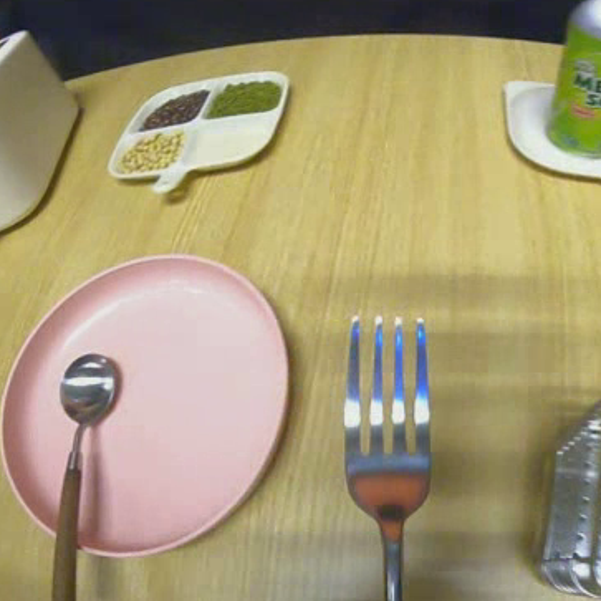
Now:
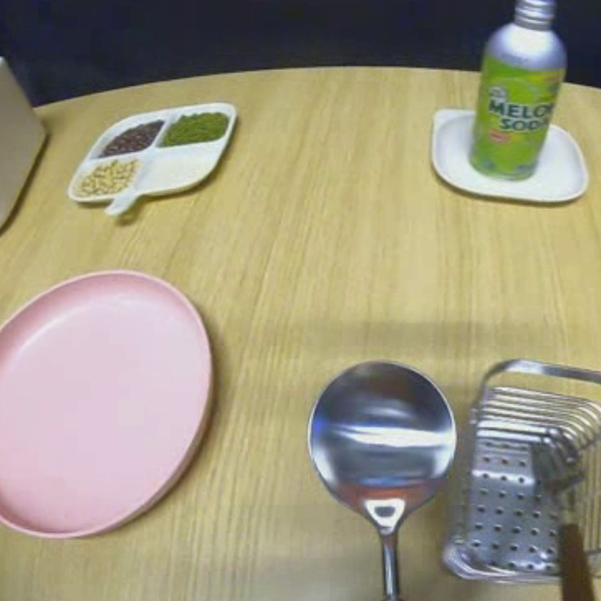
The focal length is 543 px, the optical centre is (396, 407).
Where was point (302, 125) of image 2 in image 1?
[361, 95]
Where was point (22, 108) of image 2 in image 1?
[51, 82]
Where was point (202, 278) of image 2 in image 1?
[266, 261]
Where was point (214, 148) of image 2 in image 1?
[267, 119]
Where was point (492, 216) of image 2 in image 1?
[576, 196]
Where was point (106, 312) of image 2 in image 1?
[162, 298]
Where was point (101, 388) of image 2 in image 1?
[162, 383]
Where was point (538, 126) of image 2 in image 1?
out of view
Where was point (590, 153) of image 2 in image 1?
out of view
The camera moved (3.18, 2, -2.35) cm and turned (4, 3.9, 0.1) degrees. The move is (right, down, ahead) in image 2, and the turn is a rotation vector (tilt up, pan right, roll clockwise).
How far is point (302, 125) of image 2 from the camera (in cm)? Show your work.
Same point in image 1: (361, 95)
Lens distortion: too large to triangulate
Depth ≈ 47.5 cm
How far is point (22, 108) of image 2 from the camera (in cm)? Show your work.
Same point in image 1: (51, 82)
Lens distortion: too large to triangulate
Depth ≈ 39.6 cm
